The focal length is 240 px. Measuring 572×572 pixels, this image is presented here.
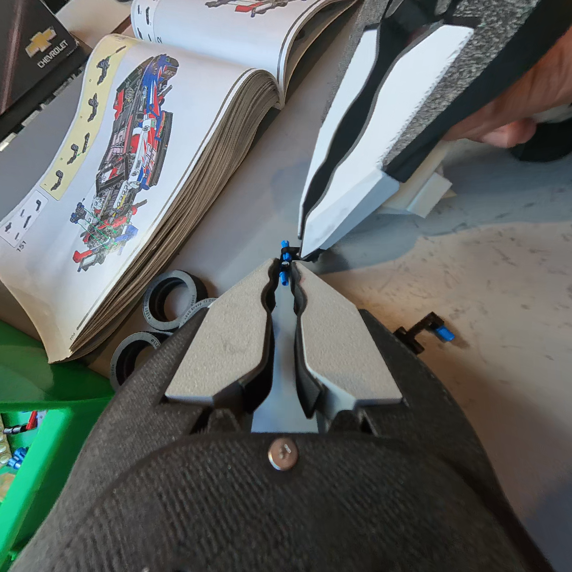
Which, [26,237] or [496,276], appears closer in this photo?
[496,276]

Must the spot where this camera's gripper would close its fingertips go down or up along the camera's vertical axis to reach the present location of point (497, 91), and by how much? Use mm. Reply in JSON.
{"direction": "up", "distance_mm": 40}

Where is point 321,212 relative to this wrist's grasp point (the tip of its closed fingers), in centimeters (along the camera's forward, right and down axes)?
(-3.3, 1.8, -2.1)

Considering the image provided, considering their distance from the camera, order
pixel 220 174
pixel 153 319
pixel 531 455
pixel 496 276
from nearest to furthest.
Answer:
pixel 531 455 < pixel 496 276 < pixel 153 319 < pixel 220 174

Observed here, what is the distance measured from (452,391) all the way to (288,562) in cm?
12.0

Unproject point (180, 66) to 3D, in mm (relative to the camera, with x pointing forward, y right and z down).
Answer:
(184, -80, -168)

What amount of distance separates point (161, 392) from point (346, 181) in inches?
4.13

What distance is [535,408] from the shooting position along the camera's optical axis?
0.113m

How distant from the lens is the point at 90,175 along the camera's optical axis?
0.692 ft

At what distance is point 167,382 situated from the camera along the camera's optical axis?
6.8 cm

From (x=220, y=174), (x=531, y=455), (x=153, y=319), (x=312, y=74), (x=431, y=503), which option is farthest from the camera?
(x=312, y=74)

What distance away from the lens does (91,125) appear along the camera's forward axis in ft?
0.740

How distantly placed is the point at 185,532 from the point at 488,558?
4.9 centimetres

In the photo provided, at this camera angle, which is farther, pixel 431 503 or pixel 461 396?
pixel 461 396

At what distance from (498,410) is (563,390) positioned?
0.098 ft

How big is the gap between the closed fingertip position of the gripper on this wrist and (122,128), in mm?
191

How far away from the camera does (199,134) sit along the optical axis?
16.6cm

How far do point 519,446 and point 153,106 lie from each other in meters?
0.313

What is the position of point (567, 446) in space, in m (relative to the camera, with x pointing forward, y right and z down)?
(0.106, 0.125, 0.071)

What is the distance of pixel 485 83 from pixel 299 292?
0.087m

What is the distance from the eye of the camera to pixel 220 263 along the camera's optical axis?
6.92 inches

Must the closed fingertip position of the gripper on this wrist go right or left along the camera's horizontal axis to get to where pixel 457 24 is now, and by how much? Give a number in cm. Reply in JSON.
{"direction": "right", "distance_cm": 5.1}

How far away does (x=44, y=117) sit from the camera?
28.6 centimetres

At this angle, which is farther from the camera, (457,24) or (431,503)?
(457,24)

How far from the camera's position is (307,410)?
0.132 meters

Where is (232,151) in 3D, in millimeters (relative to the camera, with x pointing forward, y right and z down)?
(181, -40, -101)

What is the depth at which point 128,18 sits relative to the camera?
308 mm
